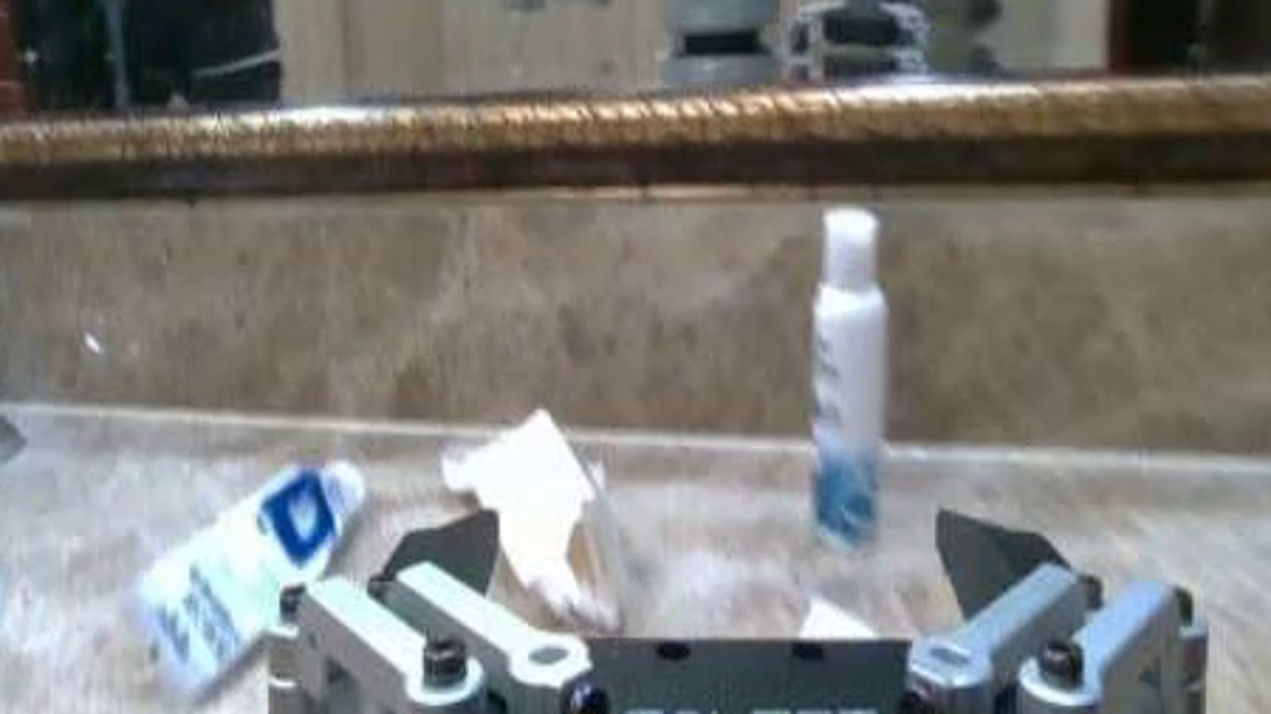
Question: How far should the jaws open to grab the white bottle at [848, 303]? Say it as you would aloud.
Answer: Thirty-seven millimetres

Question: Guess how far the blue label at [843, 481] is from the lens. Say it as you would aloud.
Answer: Four hundred ninety-seven millimetres

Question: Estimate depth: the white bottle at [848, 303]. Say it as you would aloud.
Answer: Four hundred eighty-two millimetres

